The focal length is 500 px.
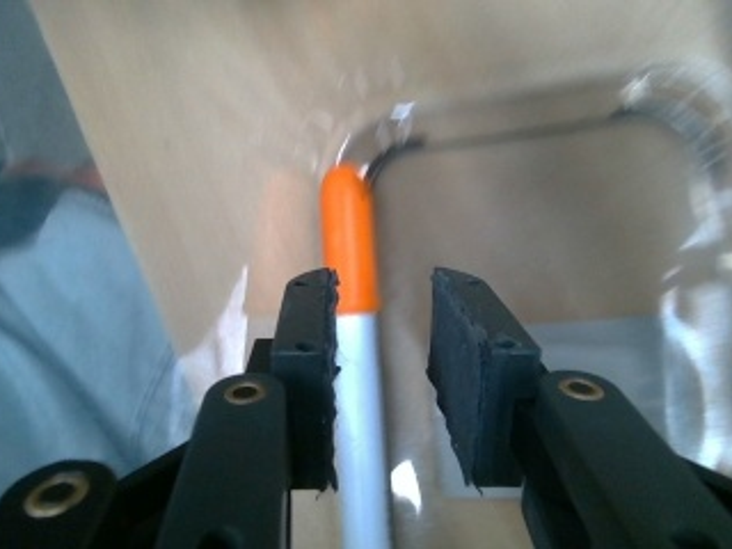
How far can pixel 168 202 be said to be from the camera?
0.610ft

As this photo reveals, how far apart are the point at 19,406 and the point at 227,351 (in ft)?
0.387

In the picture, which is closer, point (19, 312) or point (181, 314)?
point (181, 314)

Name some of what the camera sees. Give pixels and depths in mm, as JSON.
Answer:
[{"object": "orange cap", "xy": [351, 241], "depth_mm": 150}]

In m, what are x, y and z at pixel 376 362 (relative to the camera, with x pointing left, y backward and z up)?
(-0.003, -0.150, -0.027)

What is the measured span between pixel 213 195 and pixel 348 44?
73 millimetres

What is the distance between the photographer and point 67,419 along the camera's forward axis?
214 millimetres

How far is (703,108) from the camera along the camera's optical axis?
146 mm

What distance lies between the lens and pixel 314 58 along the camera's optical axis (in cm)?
17.9

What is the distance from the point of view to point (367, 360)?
14.9 centimetres

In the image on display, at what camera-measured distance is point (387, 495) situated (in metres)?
0.149

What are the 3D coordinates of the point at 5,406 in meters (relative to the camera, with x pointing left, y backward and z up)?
(0.163, -0.215, -0.060)

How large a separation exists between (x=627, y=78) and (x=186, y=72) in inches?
6.04

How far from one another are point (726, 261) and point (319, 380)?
127mm

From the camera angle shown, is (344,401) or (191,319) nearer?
(344,401)

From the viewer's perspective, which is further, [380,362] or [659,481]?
[380,362]

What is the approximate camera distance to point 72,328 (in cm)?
23.8

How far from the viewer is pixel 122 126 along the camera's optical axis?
0.635 feet
